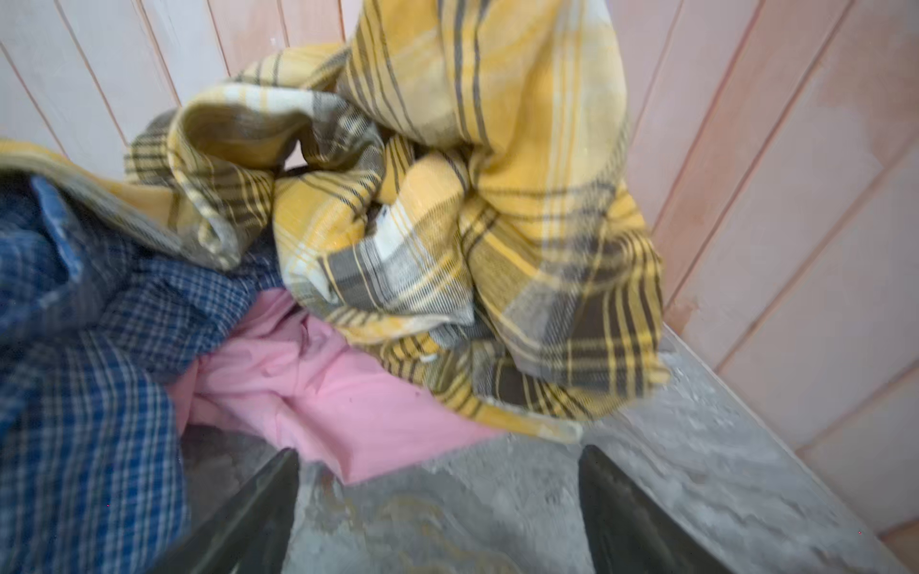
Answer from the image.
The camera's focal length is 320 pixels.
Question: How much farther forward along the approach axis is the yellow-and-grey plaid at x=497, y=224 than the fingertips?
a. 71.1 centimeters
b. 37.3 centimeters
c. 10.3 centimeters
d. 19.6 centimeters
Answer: c.

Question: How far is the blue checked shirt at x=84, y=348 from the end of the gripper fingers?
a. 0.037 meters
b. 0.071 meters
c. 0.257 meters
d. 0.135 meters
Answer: d.

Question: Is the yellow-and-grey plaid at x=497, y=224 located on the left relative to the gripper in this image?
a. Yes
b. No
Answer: b.

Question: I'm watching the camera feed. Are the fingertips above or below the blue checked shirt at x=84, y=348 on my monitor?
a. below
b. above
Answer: a.

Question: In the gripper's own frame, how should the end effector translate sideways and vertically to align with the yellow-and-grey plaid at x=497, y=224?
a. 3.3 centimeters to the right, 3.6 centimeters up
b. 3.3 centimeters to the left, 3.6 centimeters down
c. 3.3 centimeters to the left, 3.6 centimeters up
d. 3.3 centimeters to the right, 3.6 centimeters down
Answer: a.

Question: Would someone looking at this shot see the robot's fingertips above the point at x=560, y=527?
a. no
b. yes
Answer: b.

